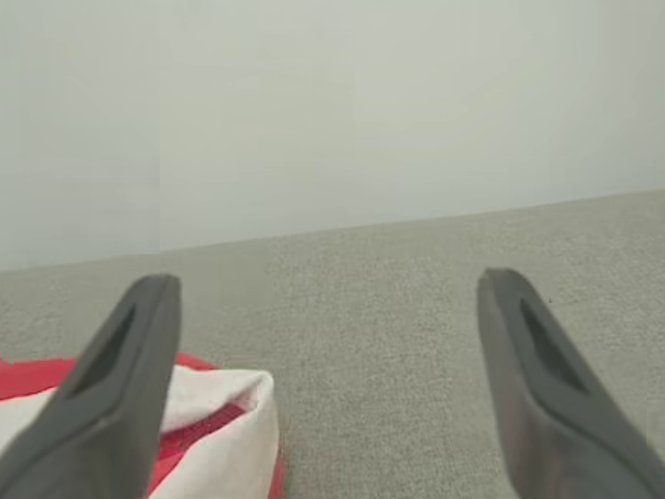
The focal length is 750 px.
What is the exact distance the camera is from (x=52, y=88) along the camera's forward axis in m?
0.597

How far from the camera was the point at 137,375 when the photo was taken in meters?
0.092

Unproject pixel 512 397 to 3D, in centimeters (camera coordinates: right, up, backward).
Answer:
(2.2, -1.8, -9.1)

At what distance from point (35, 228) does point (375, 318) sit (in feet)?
1.316

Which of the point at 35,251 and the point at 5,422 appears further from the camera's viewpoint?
the point at 35,251

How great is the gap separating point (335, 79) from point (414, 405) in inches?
14.38

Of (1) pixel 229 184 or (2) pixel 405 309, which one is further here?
(1) pixel 229 184

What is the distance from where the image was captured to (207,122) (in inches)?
23.93

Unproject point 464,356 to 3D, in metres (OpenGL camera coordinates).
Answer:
(0.057, -0.046, -0.315)

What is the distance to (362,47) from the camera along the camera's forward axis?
58.6cm

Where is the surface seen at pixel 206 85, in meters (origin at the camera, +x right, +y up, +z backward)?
(-0.098, 0.129, -0.597)

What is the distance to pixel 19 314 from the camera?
0.403m

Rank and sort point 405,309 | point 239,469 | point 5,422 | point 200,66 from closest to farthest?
point 239,469 → point 5,422 → point 405,309 → point 200,66

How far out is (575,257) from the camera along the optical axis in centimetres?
39.0

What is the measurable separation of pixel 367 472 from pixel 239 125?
1.320ft

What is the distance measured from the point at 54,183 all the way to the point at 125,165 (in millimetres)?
63

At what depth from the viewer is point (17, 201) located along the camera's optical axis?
2.075ft

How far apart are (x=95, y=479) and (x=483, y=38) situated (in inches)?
21.86

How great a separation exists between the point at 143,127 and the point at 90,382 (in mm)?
545

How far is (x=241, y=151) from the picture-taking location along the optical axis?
61.8cm

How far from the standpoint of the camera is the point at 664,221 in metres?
0.423

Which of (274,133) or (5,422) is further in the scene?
(274,133)

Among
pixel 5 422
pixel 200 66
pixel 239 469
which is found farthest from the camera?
pixel 200 66
